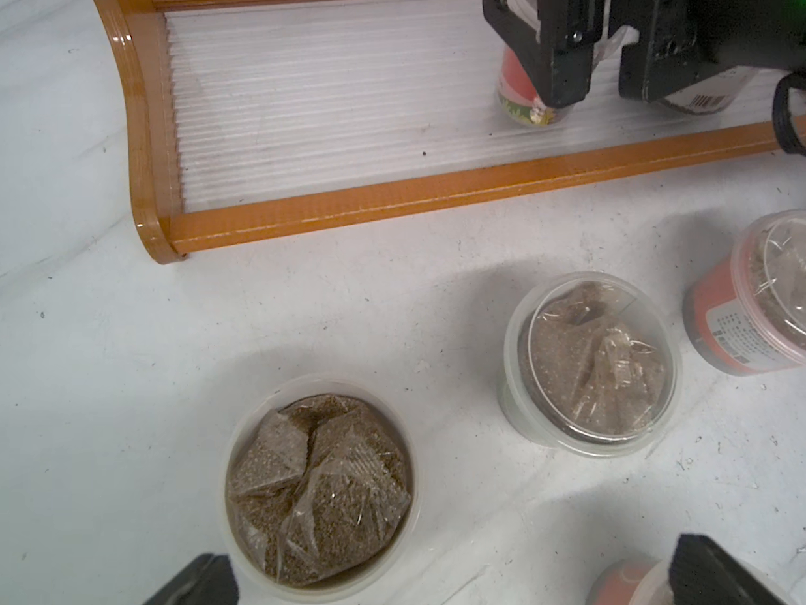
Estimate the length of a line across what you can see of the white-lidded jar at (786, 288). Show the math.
Physical size ≈ 7.3 cm
Edge pixels: (780, 213), (794, 366)
Size in pixels = √((794 − 780)² + (366 − 213)²) = 154 px
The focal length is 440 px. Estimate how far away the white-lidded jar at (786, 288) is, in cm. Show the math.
Distance from the camera = focal length × physical size / size in pixels = 440 × 7.3 / 154 = 20.9 cm
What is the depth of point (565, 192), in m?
0.286
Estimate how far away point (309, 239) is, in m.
0.255
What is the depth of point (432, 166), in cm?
27.9
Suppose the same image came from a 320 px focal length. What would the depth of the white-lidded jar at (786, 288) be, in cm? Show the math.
Distance from the camera = focal length × physical size / size in pixels = 320 × 7.3 / 154 = 15.2 cm
